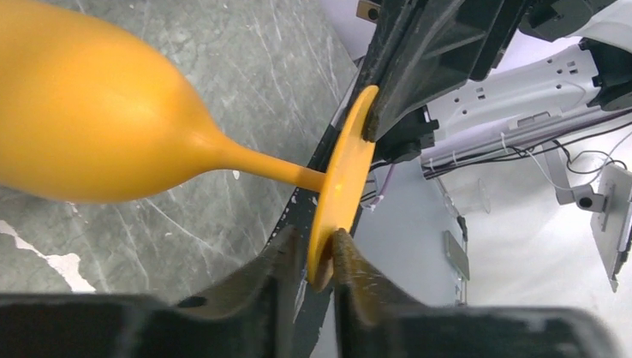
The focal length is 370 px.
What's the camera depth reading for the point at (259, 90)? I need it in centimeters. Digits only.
45.8
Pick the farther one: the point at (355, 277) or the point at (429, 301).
point at (429, 301)
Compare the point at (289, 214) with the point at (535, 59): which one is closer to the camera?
point at (289, 214)
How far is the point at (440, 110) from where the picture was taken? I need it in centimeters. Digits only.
46.4
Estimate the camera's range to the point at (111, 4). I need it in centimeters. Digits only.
33.0
